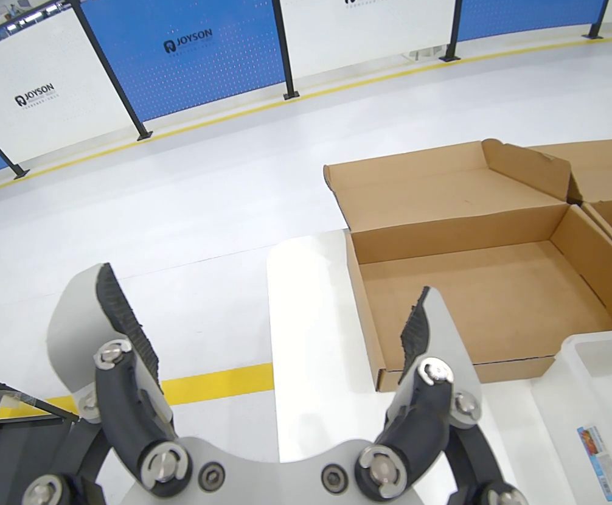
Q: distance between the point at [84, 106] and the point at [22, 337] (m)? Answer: 2.067 m
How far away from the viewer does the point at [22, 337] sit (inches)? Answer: 47.3 in
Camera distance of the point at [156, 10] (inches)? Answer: 78.8 in
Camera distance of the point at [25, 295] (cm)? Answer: 139.0 cm
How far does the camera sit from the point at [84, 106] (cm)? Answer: 230.2 cm
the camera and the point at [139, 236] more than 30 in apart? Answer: yes
